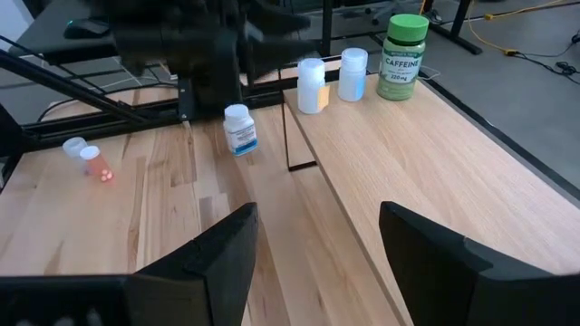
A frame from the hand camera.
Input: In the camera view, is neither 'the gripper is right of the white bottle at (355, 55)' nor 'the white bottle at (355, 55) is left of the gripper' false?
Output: no
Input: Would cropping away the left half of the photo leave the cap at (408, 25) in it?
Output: yes
